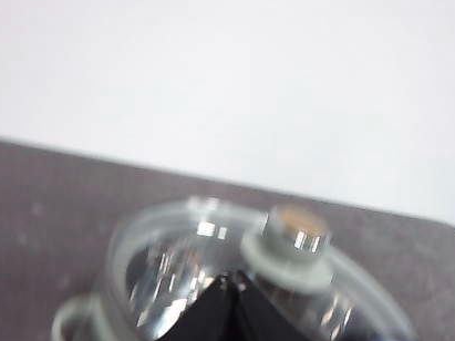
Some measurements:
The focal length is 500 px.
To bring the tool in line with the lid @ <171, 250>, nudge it left.
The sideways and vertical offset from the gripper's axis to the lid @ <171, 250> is 4.7 cm left and 11.2 cm down.
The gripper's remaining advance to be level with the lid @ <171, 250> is 23.2 cm.
